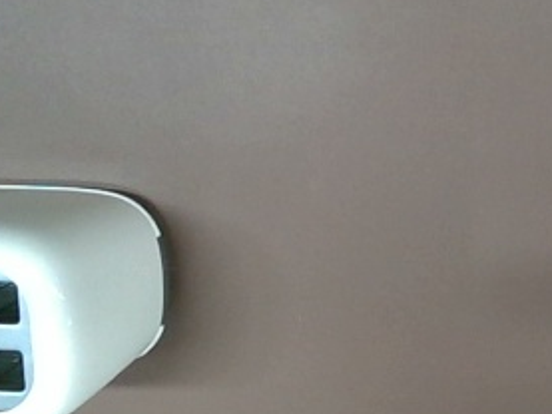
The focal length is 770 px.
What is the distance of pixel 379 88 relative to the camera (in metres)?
0.571

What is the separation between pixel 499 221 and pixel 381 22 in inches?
6.77

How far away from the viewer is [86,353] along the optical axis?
0.501 meters

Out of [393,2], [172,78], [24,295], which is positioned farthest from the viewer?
[172,78]

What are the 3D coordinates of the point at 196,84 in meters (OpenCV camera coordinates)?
(-0.057, -0.091, 0.598)

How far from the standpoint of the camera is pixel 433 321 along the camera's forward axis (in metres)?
0.589

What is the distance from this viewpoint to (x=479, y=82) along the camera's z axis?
555 mm

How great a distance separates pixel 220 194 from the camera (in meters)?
0.608

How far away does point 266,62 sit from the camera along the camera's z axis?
0.585 meters

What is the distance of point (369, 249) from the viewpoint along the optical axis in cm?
59.1

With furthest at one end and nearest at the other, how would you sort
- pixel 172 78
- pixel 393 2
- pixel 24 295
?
pixel 172 78 > pixel 393 2 > pixel 24 295

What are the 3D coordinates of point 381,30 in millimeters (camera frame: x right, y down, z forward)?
(78, -129, 564)

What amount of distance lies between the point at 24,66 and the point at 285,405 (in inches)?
12.84

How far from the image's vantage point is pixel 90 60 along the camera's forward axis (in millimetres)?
612

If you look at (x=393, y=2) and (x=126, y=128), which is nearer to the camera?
(x=393, y=2)

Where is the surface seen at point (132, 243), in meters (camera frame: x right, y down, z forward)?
(-0.098, 0.026, 0.574)

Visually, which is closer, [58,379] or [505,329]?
[58,379]

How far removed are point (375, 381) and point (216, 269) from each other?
15.2cm

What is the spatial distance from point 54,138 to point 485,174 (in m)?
0.327

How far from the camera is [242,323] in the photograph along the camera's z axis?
0.621 meters

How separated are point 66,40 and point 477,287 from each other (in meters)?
0.359

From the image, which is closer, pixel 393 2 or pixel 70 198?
pixel 393 2

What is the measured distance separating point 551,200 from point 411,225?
0.108 m
